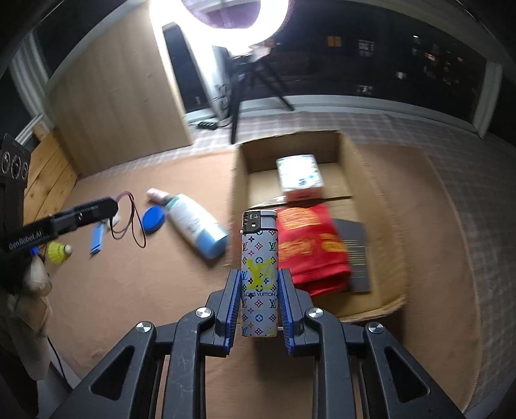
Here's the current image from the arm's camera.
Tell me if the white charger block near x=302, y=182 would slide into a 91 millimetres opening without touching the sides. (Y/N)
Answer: Y
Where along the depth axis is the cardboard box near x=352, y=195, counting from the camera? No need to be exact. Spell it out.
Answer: two hundred sixty-two millimetres
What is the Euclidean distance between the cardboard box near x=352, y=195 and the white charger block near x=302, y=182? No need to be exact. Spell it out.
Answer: seventy-nine millimetres
